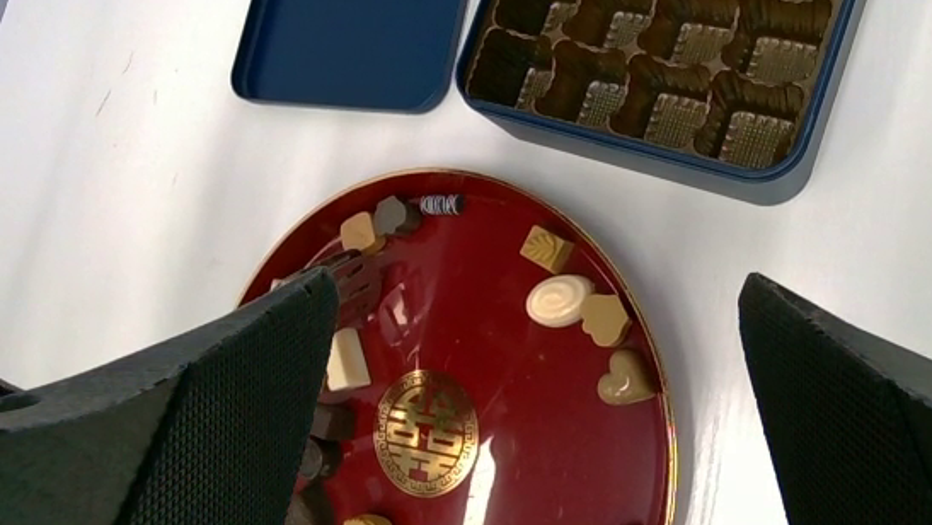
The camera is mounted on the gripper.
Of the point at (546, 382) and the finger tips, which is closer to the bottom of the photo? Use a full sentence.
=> The point at (546, 382) is nearer the bottom of the photo than the finger tips.
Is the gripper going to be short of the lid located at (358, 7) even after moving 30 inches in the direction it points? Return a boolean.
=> false
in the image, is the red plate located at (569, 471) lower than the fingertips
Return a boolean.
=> True.
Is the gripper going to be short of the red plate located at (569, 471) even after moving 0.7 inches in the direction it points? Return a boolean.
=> true
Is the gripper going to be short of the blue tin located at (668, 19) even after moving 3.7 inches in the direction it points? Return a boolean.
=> true
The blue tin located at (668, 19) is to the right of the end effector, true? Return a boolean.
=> true
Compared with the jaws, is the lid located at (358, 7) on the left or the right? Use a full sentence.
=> With respect to the fingers, the lid located at (358, 7) is located on the left.
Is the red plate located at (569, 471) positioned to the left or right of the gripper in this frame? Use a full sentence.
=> The side of the gripper that the red plate located at (569, 471) is on is the right.
